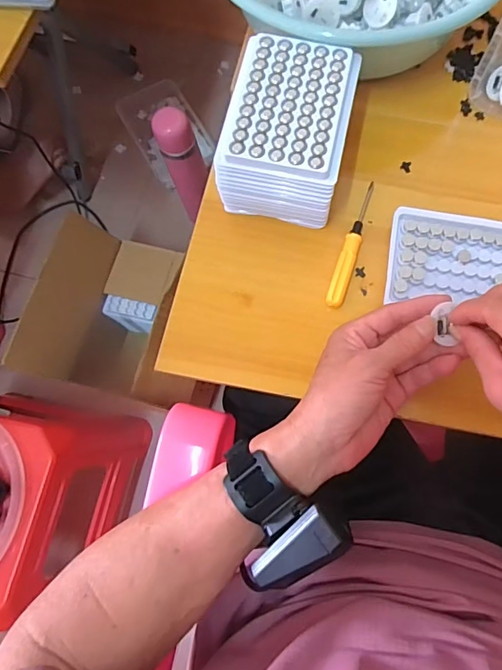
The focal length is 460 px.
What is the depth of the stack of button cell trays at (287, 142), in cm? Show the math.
Edge pixels: (302, 39), (265, 217)
True size across the view ~ 16.2 cm
Apparent size = sqrt((302 - 265)**2 + (217 - 39)**2) = 182 px
Distance = focal length * true size / apparent size = 460 * 16.2 / 182 = 40.9 cm
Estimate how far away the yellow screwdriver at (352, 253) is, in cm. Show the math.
Edge pixels: (373, 182), (331, 308)
True size across the view ~ 12.2 cm
Apparent size = sqrt((373 - 331)**2 + (308 - 182)**2) = 133 px
Distance = focal length * true size / apparent size = 460 * 12.2 / 133 = 42.2 cm
